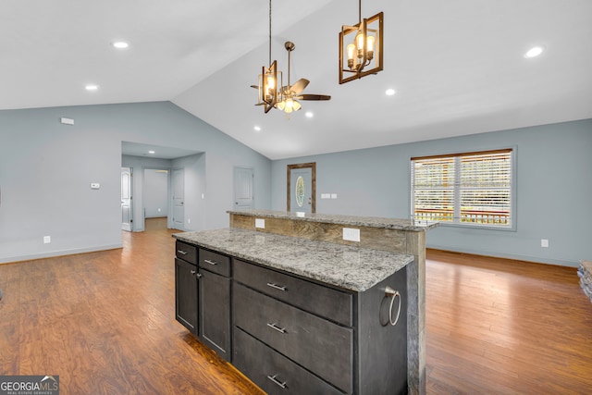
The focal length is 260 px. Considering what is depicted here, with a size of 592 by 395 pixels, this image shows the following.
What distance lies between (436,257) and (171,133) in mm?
6364

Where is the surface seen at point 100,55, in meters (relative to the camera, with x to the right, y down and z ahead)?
(-2.26, -1.65, 3.03)

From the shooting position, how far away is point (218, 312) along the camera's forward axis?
1.84m

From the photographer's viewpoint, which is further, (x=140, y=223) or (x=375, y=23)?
(x=140, y=223)

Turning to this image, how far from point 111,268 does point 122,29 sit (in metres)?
3.40

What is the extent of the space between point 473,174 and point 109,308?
6.10m

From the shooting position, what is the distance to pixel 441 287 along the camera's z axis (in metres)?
3.39

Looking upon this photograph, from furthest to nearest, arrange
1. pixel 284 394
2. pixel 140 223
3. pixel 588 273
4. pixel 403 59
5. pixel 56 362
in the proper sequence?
pixel 140 223
pixel 403 59
pixel 56 362
pixel 284 394
pixel 588 273

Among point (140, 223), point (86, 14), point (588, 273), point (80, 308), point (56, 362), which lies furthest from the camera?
point (140, 223)

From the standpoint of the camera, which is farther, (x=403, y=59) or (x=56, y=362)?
(x=403, y=59)

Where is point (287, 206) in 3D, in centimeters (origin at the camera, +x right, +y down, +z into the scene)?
(-28, 29, 827)

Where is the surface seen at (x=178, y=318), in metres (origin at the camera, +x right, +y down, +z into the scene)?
(-1.02, 1.06, 2.28)

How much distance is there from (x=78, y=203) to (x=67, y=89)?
220 cm

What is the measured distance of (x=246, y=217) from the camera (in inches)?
102

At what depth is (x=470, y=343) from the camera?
7.00 ft

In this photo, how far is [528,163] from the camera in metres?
4.51

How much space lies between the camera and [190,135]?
21.9 ft

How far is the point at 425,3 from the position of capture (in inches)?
110

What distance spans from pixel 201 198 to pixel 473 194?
6.46 meters

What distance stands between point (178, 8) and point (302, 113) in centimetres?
323

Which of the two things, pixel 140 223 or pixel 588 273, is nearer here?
pixel 588 273

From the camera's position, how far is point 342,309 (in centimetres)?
115

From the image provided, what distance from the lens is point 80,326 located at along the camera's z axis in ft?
7.85
